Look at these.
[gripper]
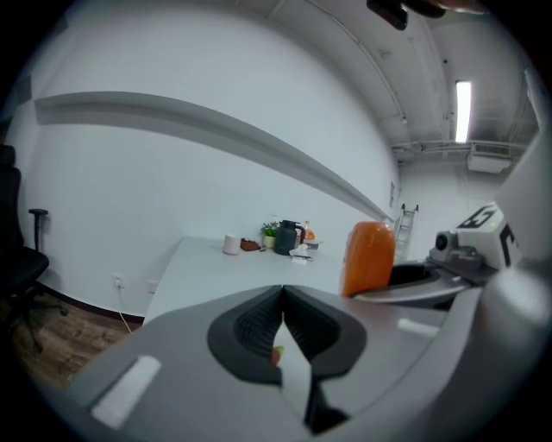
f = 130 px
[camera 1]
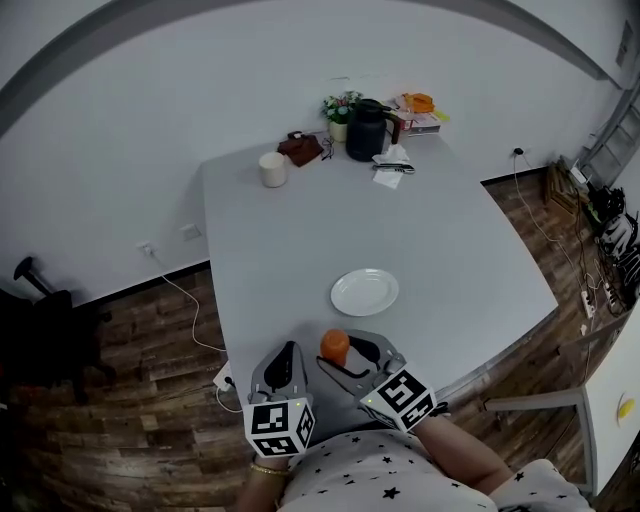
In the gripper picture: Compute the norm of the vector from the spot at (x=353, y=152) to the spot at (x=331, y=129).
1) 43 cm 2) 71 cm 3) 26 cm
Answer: 1
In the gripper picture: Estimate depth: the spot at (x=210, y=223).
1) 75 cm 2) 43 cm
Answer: 1
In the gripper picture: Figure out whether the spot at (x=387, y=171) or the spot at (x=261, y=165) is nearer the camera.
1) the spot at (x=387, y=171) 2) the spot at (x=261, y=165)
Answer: 2
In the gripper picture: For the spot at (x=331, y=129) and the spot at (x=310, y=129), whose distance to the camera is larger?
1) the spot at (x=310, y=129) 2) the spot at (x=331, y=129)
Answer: 2
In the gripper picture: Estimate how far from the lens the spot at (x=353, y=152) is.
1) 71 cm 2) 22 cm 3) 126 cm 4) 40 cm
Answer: 3
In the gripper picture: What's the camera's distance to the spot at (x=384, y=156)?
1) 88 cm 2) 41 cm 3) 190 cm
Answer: 3
